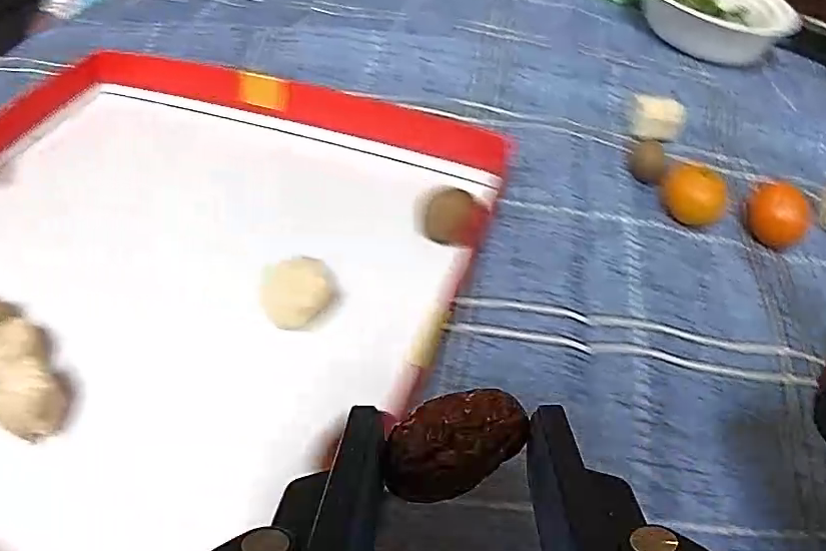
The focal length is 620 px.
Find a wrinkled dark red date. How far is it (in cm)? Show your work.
Location: (459, 446)
Opposite edges: (425, 400), (479, 483)
Apparent span = √((479 − 425)² + (483 − 400)²) = 99 px
Real span ≈ 1.9 cm
Depth = focal length × real span / apparent span = 620 × 1.9 / 99 = 11.9 cm
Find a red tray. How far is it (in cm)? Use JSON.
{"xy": [469, 150], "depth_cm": 29.1}
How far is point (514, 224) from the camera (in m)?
0.282
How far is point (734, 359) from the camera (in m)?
0.234
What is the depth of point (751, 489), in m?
0.189
